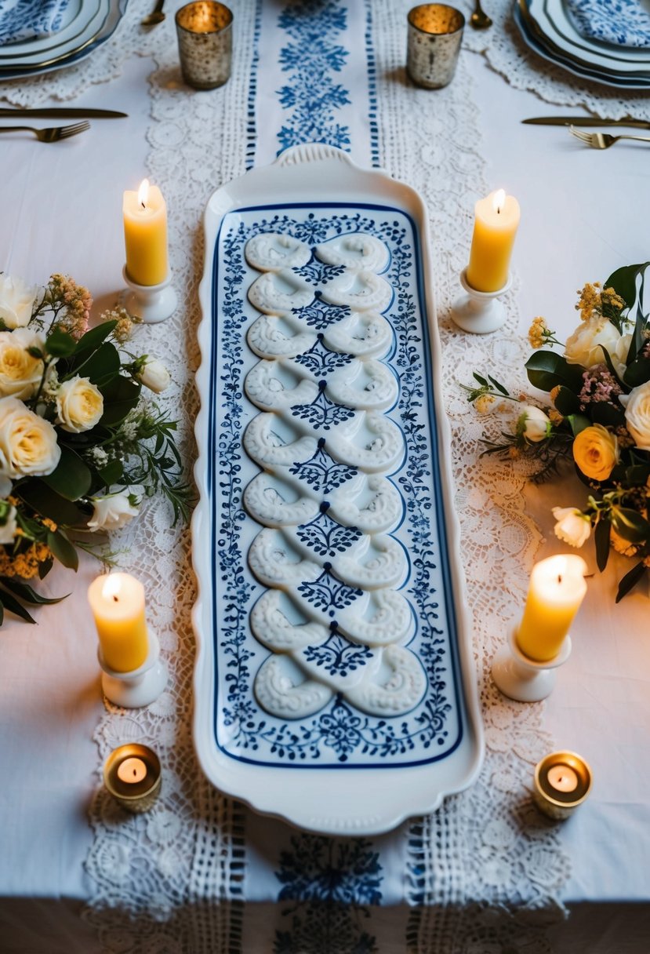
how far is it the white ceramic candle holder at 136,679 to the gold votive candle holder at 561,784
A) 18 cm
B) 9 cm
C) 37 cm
C
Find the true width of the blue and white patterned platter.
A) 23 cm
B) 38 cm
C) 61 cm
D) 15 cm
A
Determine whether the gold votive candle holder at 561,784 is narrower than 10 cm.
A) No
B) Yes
B
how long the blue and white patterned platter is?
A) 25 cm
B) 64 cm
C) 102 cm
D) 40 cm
B
